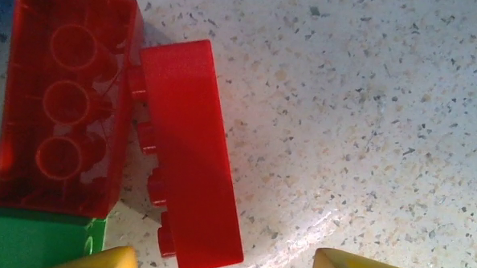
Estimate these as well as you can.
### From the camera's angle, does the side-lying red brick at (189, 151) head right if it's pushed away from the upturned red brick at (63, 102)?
yes

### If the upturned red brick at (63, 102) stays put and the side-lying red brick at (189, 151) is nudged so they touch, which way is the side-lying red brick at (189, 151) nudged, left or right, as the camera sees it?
left

